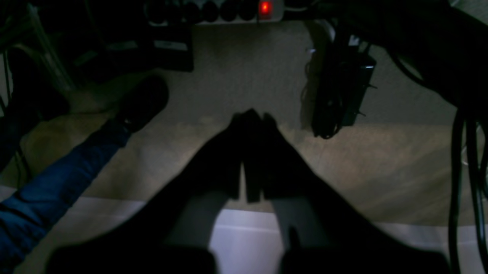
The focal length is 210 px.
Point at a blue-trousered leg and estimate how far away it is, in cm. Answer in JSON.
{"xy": [57, 182], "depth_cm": 46.4}
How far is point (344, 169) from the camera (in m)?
0.87
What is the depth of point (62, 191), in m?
0.47
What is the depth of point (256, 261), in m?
0.91
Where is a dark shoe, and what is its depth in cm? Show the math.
Location: (143, 100)
Edges: (121, 123), (165, 81)
Apparent size = √((165 - 121)² + (123 - 81)²) = 61 px
Actual size ≈ 19.0 cm
Depth = focal length × actual size / apparent size = 210 × 19.0 / 61 = 65.4 cm
